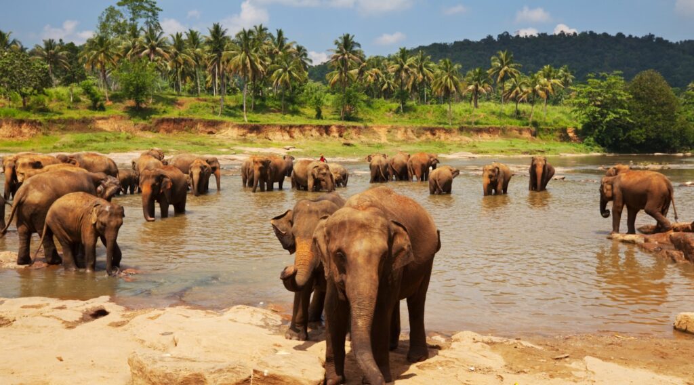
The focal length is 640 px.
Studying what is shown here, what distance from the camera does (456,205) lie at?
2381cm

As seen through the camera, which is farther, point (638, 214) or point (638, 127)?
point (638, 127)

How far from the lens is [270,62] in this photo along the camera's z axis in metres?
78.7

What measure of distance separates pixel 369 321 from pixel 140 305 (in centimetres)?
552

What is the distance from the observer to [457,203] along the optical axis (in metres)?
24.3

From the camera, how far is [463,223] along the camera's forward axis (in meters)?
18.8

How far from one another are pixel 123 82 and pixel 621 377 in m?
65.8

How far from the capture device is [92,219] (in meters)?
10.9

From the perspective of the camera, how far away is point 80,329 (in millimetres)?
7641

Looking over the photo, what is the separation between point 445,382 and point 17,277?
8413 mm

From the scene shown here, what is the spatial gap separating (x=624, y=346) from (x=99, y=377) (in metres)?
5.93

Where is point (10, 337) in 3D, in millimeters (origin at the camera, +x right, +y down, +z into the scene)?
(-3798, 1633, 7195)

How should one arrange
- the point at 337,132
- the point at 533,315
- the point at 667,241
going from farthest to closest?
the point at 337,132, the point at 667,241, the point at 533,315

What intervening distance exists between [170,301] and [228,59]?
213 ft

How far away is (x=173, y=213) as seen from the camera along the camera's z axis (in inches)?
795

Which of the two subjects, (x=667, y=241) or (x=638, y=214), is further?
(x=638, y=214)

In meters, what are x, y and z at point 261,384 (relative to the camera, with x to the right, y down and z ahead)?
(-0.68, 1.51, 5.02)

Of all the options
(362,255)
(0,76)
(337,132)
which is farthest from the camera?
(337,132)

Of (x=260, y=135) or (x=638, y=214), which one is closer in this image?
(x=638, y=214)

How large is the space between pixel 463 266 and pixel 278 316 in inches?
201

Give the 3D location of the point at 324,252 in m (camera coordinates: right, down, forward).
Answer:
(-0.19, 0.50, 5.36)

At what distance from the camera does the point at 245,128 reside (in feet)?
212

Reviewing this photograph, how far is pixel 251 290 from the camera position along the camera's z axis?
1055cm
